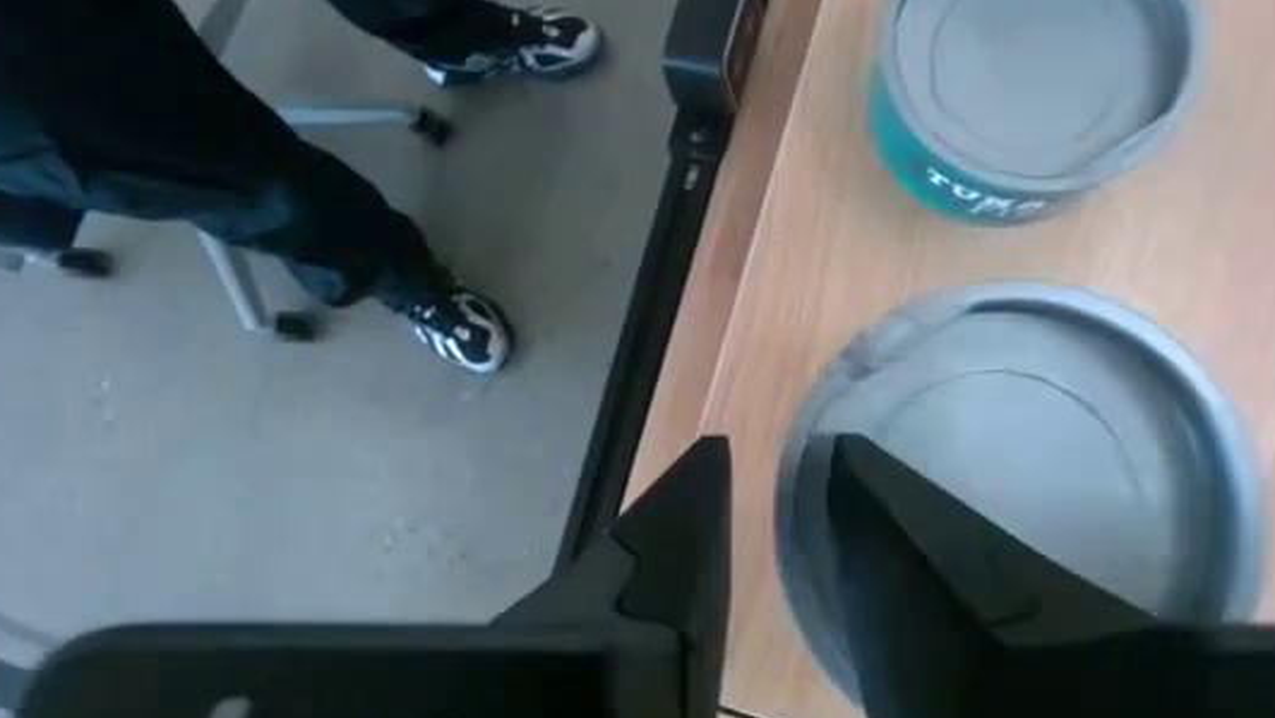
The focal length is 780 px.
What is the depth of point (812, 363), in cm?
18.5
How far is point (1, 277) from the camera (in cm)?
112.9
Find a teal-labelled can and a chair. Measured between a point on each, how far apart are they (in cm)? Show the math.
Teal-labelled can: pixel (1038, 70), depth ≈ 16.2 cm
Chair: pixel (356, 116), depth ≈ 104.7 cm
Gap in the image plane ≈ 59.2 cm
Depth gap = 104.7 - 16.2 = 88.5 cm
Total distance = √(gap in the image plane² + depth gap²) = √(59.2² + 88.5²) = 106.5 cm
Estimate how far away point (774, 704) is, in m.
0.182
